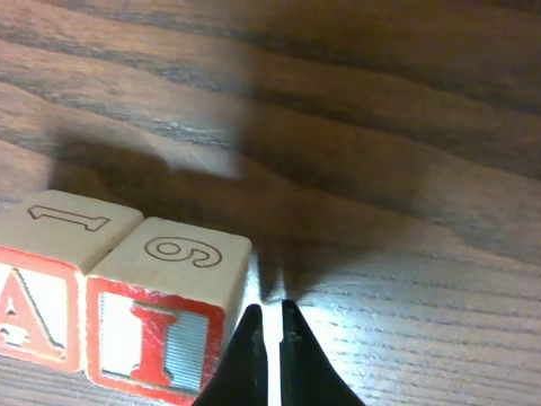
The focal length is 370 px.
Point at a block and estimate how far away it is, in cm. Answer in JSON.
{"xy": [24, 255], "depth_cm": 7.7}
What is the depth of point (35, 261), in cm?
7.6
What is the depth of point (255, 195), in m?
0.09
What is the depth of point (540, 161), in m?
0.08
